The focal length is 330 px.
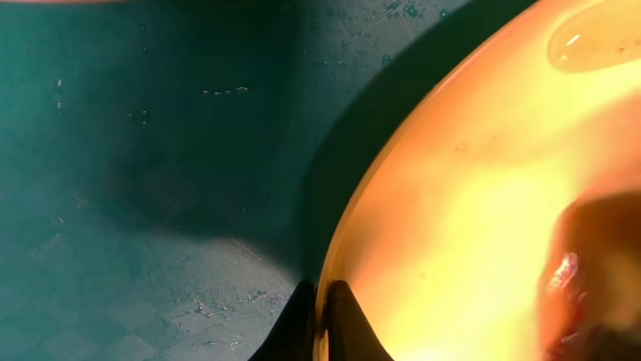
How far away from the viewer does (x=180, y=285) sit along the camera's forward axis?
0.314ft

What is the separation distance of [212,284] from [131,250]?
2.4cm

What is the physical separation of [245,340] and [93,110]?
0.267 ft

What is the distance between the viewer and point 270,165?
84 mm

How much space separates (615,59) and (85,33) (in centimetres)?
12.3

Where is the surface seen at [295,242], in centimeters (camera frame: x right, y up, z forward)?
(-0.8, -1.7, 9.4)

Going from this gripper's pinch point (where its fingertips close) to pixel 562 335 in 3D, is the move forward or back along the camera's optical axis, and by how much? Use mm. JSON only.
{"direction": "forward", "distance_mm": 20}

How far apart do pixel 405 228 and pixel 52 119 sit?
0.091 metres

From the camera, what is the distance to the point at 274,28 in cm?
7.1

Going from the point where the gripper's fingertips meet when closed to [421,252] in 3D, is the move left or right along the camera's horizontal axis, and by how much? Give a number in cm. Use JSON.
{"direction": "right", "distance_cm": 3.0}

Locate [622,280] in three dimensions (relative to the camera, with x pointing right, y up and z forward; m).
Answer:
(0.101, -0.033, 0.108)

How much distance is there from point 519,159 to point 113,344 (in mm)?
133

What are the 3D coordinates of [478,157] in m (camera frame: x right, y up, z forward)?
(0.041, 0.006, 0.085)

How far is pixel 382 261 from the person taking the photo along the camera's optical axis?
9.5 centimetres

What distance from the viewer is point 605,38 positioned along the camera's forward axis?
0.077 metres

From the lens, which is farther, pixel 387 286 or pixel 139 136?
pixel 387 286

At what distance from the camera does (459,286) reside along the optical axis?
0.335 feet

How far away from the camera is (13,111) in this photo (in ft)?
0.237

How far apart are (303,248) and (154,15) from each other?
2.67 inches

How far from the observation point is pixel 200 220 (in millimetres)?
88

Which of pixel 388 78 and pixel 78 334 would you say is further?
pixel 78 334

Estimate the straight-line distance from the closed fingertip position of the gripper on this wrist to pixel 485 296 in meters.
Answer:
0.055

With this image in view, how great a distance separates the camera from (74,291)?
0.304 feet

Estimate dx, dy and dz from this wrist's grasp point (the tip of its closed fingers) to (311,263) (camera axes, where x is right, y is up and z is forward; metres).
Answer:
(-0.002, 0.009, 0.002)
